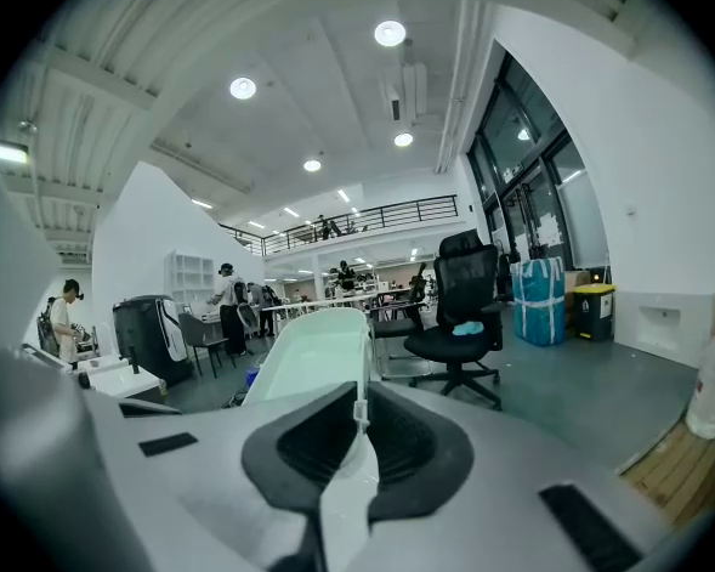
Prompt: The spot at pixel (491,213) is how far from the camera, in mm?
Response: The spot at pixel (491,213) sits about 3856 millimeters away.

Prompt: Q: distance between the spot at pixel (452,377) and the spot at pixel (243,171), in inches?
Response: Just about 286.9 inches.

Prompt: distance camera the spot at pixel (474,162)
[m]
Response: 3.917 meters.

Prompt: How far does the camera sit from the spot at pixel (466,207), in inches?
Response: The spot at pixel (466,207) sits about 176.4 inches away.

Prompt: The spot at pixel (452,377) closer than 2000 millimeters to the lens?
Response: Yes

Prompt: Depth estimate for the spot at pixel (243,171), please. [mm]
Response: Estimated at 4954 millimeters.

